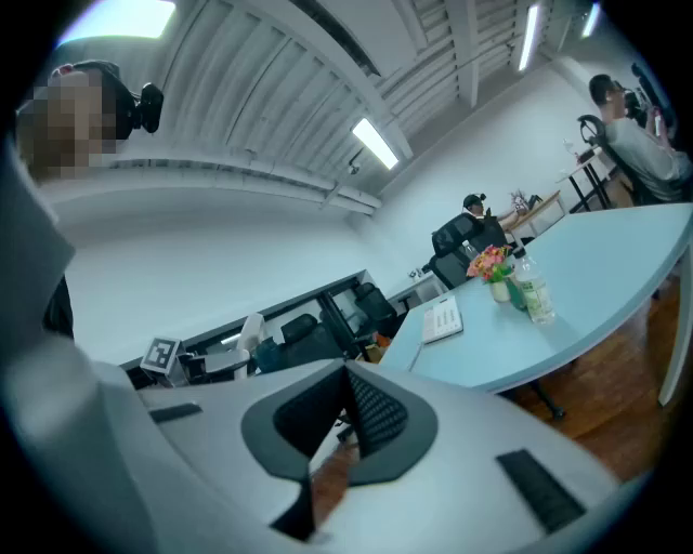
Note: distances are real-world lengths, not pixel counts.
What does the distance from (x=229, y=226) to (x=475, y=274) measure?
2075 mm

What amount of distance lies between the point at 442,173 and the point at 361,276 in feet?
7.833

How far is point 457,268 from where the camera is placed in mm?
918

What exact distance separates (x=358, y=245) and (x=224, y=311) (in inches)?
98.07

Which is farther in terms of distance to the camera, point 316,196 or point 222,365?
point 316,196

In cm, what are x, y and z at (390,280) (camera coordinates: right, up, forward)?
(84.4, -9.0, 317.4)

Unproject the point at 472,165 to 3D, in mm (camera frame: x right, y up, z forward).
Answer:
(2143, 1913, 2077)

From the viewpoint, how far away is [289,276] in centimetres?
174.0

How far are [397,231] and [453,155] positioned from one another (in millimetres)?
1764

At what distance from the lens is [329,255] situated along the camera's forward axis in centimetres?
236.8

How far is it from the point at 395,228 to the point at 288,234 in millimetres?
2011

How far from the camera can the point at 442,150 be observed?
2.298 meters

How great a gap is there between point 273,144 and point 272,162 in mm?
614

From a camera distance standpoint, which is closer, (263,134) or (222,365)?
(222,365)

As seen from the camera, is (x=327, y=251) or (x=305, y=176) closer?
(x=305, y=176)

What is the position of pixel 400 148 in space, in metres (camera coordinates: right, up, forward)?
(0.884, 2.157, 2.285)

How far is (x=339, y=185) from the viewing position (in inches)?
76.14

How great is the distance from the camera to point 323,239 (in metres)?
2.480

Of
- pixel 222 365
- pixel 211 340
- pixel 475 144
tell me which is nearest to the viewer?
pixel 222 365

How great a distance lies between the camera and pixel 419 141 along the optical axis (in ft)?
7.939

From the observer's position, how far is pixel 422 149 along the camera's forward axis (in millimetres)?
2444

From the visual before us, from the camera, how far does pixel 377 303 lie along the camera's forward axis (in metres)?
2.152

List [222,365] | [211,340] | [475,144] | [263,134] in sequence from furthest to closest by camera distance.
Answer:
[475,144]
[263,134]
[211,340]
[222,365]
